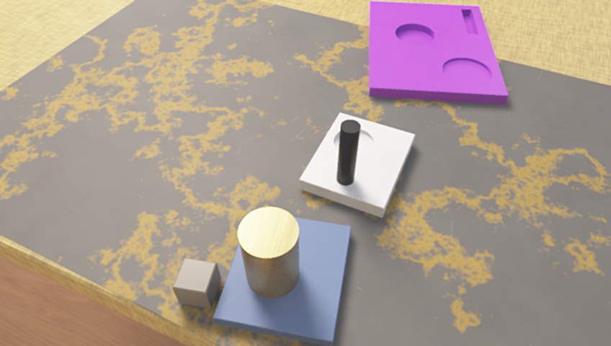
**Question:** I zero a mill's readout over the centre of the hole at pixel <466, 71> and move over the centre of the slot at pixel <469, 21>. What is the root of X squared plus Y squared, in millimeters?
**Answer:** 95 mm

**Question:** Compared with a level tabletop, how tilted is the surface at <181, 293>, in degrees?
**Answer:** 90°

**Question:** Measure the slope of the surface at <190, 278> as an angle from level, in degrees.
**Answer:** 0°

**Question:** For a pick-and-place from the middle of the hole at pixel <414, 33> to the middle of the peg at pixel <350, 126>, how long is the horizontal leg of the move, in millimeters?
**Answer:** 221 mm

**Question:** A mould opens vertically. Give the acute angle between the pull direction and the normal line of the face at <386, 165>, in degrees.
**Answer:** 0°

